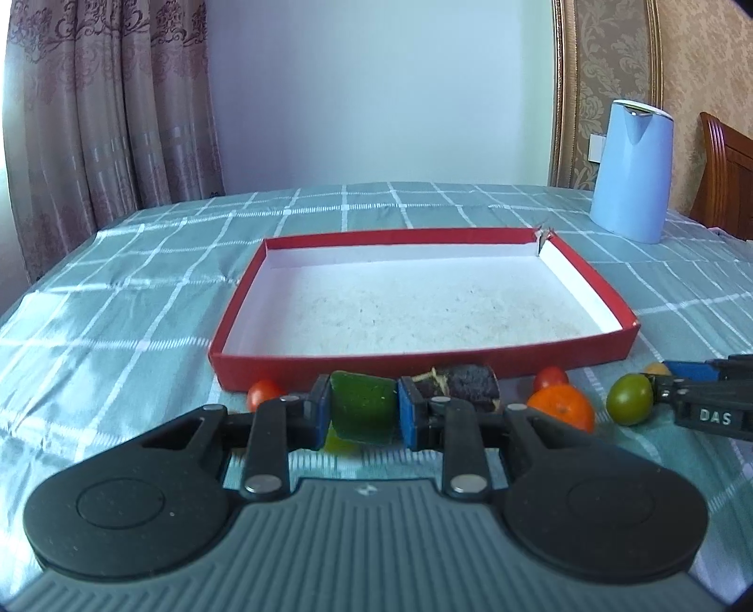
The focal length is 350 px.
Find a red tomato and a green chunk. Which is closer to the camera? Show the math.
Red tomato: pixel (265, 390), depth ≈ 19.8 cm
Green chunk: pixel (364, 402), depth ≈ 13.9 cm
Depths: 13.9 < 19.8
Answer: green chunk
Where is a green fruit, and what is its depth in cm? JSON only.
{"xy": [631, 396], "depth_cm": 16.7}
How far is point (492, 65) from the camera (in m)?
0.91
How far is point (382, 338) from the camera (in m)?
0.27
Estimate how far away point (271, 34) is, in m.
0.96
